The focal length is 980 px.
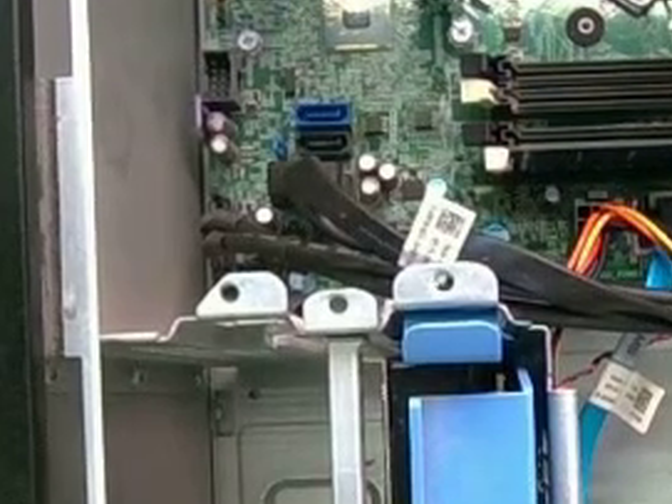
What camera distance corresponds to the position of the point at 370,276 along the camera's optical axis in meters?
0.254

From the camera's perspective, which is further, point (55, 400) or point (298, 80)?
point (298, 80)

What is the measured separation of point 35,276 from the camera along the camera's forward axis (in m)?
0.159

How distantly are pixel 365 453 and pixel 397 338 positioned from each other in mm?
21

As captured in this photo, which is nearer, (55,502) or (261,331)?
(55,502)

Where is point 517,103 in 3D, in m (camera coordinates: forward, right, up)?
(0.300, 0.055, 0.045)

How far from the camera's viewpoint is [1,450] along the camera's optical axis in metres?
0.154

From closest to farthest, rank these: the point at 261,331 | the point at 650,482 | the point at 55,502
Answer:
the point at 55,502
the point at 261,331
the point at 650,482

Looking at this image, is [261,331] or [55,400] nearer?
[55,400]

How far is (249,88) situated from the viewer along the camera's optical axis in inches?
12.66

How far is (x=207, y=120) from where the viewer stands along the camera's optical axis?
31.8cm

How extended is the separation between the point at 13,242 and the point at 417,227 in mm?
106

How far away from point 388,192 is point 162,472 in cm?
10.9

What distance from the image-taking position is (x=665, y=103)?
0.970 ft

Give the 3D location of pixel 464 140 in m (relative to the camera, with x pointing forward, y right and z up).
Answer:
(0.305, 0.040, 0.034)

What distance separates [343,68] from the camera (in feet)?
1.046

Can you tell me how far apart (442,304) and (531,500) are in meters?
0.036

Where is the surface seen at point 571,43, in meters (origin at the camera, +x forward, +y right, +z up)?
(0.310, 0.074, 0.065)

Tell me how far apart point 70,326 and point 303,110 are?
164mm

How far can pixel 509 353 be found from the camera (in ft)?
0.572

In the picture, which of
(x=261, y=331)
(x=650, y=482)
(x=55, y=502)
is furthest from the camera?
(x=650, y=482)

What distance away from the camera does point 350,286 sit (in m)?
0.261
